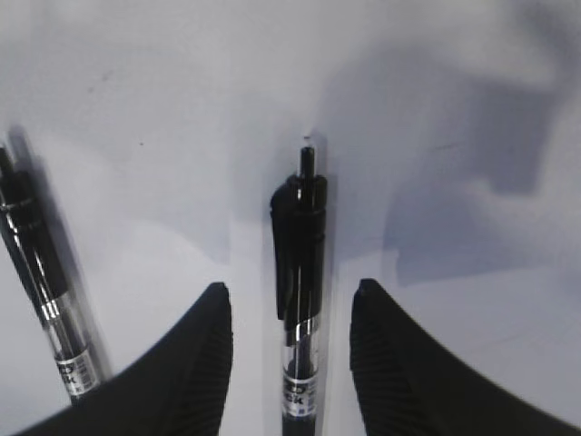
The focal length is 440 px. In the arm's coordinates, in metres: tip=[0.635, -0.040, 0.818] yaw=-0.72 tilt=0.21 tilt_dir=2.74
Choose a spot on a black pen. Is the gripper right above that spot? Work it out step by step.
Black pen: at (300, 300)
Where the gripper would land: (293, 273)
Gap right in the picture ~ 0.002 m
Gap up in the picture ~ -0.009 m
Picture right, in the arm's axes = (cos(yaw), sin(yaw)) = (cos(-0.72), sin(-0.72)) = (0.752, -0.659)
Picture up, in the arm's axes = (-sin(yaw), cos(yaw)) = (0.659, 0.752)
Move = gap right * picture right + gap up * picture up = 0.002 * (0.752, -0.659) + (-0.009) * (0.659, 0.752) = (-0.004, -0.008) m
Goal = tip + move = (0.635, -0.040) + (-0.004, -0.008) = (0.631, -0.048) m
Distance to move = sqrt((-0.004)**2 + (-0.008)**2) = 0.009 m
Lined up (within 0.02 m)? 0.009 < 0.02, so yes
